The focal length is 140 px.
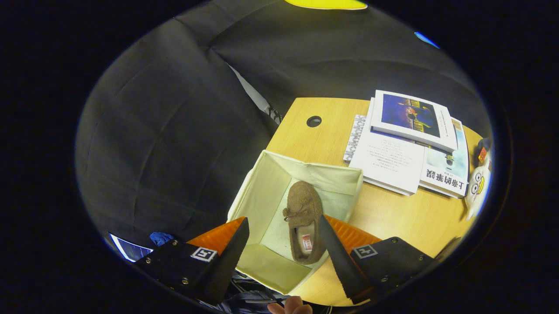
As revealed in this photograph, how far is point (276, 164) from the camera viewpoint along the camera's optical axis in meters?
0.31

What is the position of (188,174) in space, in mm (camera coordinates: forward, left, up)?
(622, 499, -71)

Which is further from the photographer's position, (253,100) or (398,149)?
(253,100)

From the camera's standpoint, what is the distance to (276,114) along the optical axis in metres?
0.94

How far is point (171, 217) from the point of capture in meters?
0.56

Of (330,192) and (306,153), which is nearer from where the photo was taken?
(330,192)

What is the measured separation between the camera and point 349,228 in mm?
105

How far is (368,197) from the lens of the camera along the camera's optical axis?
0.952 ft

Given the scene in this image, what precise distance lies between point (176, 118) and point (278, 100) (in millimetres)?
555

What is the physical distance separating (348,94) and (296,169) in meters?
0.43

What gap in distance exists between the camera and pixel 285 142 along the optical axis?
486mm

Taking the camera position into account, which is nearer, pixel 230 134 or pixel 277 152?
pixel 277 152

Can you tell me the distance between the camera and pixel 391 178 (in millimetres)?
227

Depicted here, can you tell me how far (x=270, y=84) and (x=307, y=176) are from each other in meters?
0.60

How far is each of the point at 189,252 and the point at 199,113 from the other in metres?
0.72

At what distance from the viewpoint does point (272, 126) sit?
0.97 metres

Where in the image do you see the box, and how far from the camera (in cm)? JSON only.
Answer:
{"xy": [262, 183], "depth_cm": 29.2}

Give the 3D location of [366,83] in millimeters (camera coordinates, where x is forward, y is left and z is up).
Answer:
(368, -287, 323)
